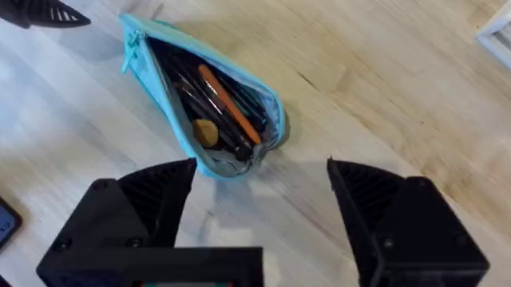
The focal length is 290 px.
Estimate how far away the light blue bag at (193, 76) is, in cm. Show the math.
Real span: about 19.2 cm
Edge pixels: (149, 20), (259, 159)
Apparent span = sqrt((259 - 149)^2 + (159 - 20)^2) = 177 px
Distance from the camera = focal length * real span / apparent span = 290 * 19.2 / 177 = 31.5 cm
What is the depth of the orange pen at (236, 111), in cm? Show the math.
Real span: about 11.4 cm
Edge pixels: (199, 64), (260, 143)
Apparent span = sqrt((260 - 199)^2 + (143 - 64)^2) = 100 px
Distance from the camera = focal length * real span / apparent span = 290 * 11.4 / 100 = 33.1 cm
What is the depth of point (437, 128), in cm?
36.6
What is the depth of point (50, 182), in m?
0.384
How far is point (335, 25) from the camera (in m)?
0.382
